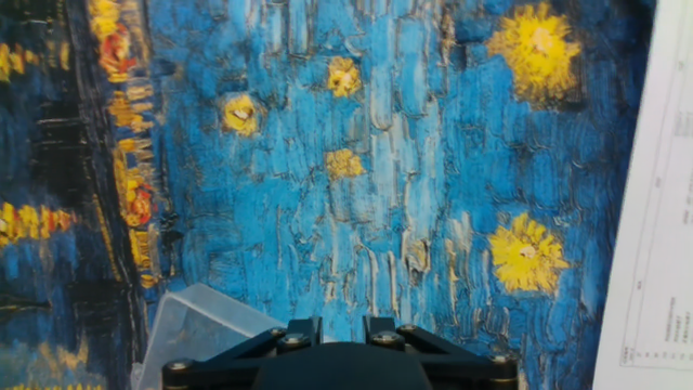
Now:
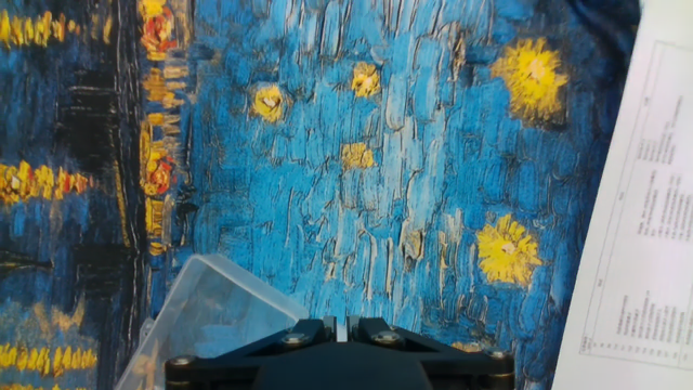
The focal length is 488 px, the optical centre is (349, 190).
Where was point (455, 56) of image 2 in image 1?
[443, 36]
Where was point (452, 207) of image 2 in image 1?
[457, 211]
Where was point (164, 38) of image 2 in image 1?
[122, 57]
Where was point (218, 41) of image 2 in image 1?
[177, 53]
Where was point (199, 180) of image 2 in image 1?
[180, 205]
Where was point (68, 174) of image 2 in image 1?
[51, 212]
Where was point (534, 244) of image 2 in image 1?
[557, 245]
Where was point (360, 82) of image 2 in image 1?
[337, 80]
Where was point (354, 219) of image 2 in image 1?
[349, 233]
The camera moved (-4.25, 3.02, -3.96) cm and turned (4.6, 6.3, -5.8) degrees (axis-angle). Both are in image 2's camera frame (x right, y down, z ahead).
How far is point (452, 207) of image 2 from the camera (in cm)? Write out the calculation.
Same point in image 1: (457, 211)
Lens distortion: small
Without the rotation = (457, 211) rotated by (-4.6, -6.3, 5.8) degrees = (398, 258)
Parallax in x = 398 - 452 = -54 px
Pixels from centre = 398 - 349 = 49 px
Depth = (focal length · move right - pixels from centre · move ahead) / parallax = (488 · (-4.25) - 49 · (-3.96)) / (-54) = (-2074 - (-194.04)) / (-54) = -1879.96 / (-54) = 34.8 cm
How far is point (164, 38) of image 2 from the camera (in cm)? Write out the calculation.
Same point in image 1: (122, 57)
Lens distortion: small
Without the rotation = (122, 57) rotated by (-4.6, -6.3, 5.8) degrees = (72, 66)
Parallax in x = 72 - 164 = -92 px
Pixels from centre = 72 - 349 = -277 px
Depth = (focal length · move right - pixels from centre · move ahead) / parallax = (488 · (-4.25) - (-277) · (-3.96)) / (-92) = (-2074 - 1096.92) / (-92) = -3170.92 / (-92) = 34.5 cm
